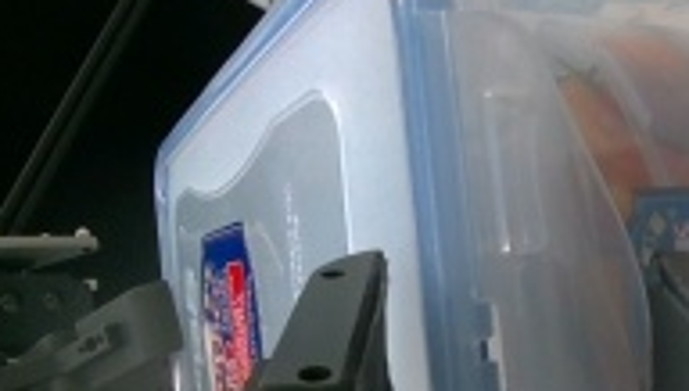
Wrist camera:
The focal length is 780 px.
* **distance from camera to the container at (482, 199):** 91 mm
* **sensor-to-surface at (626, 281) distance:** 98 mm
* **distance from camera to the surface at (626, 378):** 95 mm
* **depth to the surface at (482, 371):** 87 mm
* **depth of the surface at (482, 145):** 92 mm
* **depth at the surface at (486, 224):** 90 mm
